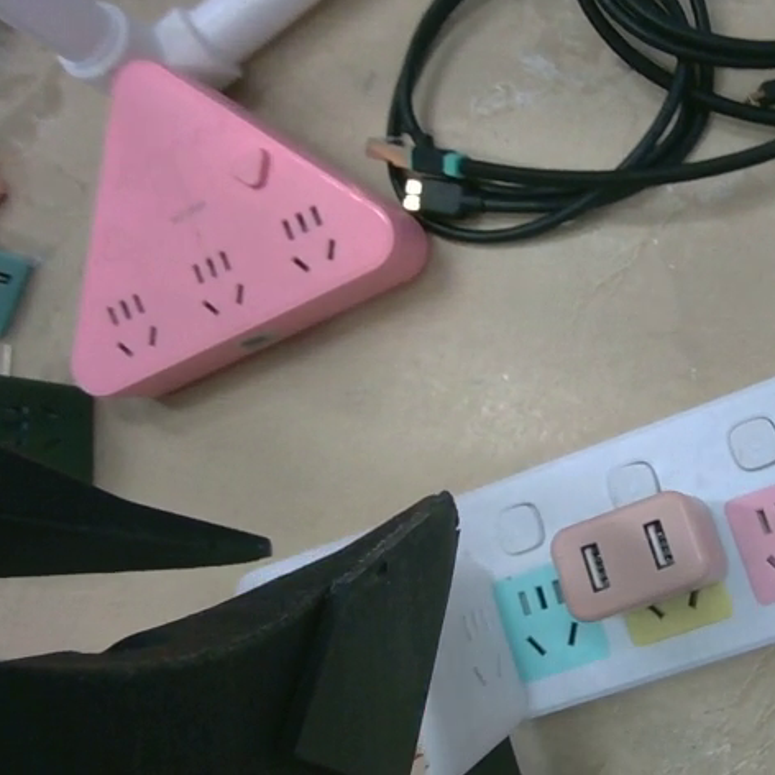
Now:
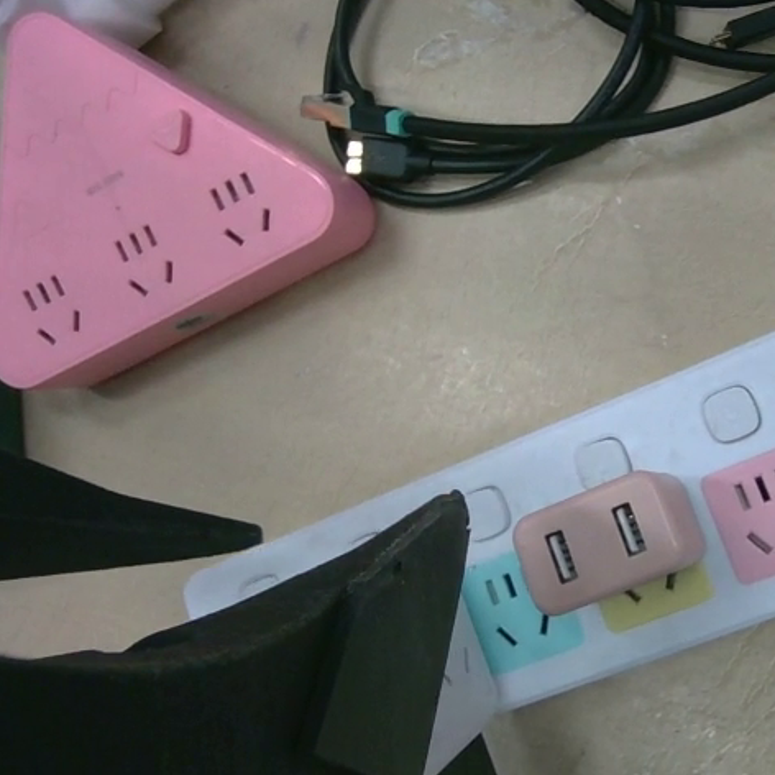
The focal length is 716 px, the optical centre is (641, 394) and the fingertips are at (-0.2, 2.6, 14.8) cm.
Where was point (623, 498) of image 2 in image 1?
[653, 515]
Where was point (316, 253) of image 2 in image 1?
[373, 282]
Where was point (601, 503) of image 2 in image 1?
[633, 519]
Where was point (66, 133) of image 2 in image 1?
[157, 167]
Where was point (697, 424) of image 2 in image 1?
[722, 452]
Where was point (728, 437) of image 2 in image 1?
[751, 465]
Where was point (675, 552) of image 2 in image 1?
[701, 567]
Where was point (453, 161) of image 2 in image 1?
[503, 201]
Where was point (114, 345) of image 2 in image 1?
[184, 359]
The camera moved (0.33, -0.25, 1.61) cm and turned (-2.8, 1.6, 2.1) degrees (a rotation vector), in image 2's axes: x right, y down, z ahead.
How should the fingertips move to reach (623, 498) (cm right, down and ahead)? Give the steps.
Same point in image 1: (653, 515)
Lens distortion: small
Corrected for the turn = (653, 515) rotated by (2.8, -1.6, -2.1) degrees = (637, 479)
Disparity in y = 479 − 498 = -19 px
Pixels from centre = 479 − 394 = 85 px
Depth = (focal length × move down − pixels from centre × move ahead) ÷ disparity = (716 × (-0.25) − 85 × 1.61) ÷ (-19) = (-179 − 136.85) ÷ (-19) = -315.85 ÷ (-19) = 16.6 cm
Right of the camera = (x − centre x) × depth ÷ focal length = (623 − 641) × 16.6 ÷ 716 = -0.4 cm
Down from the camera = (y − centre y) × depth ÷ focal length = (498 − 394) × 16.6 ÷ 716 = 2.4 cm
From the fingertips = (right, down, depth) − fingertips = (-0.4, 2.4, 16.6) − (-0.2, 2.6, 14.8) = (-0.2, -0.2, 1.8) cm
Would closing now pinch that exact spot? maybe
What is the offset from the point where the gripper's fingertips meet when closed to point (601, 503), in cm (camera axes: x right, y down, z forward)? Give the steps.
Same point in image 1: (633, 519)
Lens distortion: small
Corrected for the turn = (633, 519) rotated by (2.8, -1.6, -2.1) degrees = (617, 484)
Disparity in y = 484 − 503 = -19 px
Pixels from centre = 484 − 394 = 90 px
Depth = (focal length × move down − pixels from centre × move ahead) ÷ disparity = (716 × (-0.25) − 90 × 1.61) ÷ (-19) = (-179 − 144.9) ÷ (-19) = -323.9 ÷ (-19) = 17.0 cm
Right of the camera = (x − centre x) × depth ÷ focal length = (601 − 641) × 17.0 ÷ 716 = -0.9 cm
Down from the camera = (y − centre y) × depth ÷ focal length = (503 − 394) × 17.0 ÷ 716 = 2.6 cm
From the fingertips = (right, down, depth) − fingertips = (-0.9, 2.6, 17.0) − (-0.2, 2.6, 14.8) = (-0.7, 0.0, 2.2) cm
Would closing now pinch that exact spot? no
